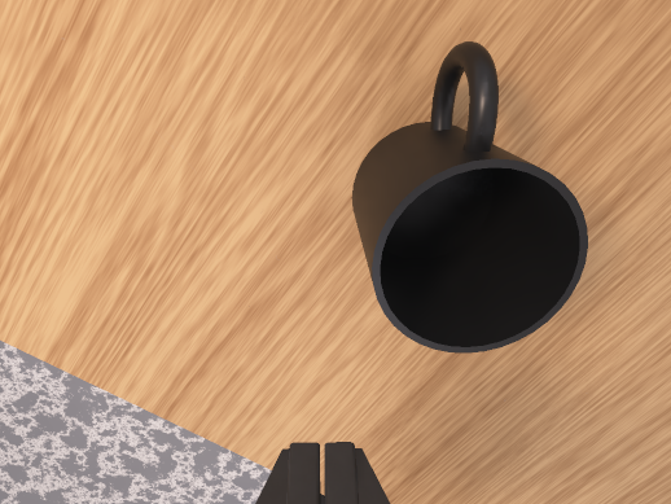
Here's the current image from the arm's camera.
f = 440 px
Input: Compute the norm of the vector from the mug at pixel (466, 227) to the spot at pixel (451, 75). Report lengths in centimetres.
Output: 9.1
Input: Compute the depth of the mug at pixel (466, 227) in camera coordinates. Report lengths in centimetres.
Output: 25.0
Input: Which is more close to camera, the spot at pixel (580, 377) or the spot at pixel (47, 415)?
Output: spot at pixel (580, 377)
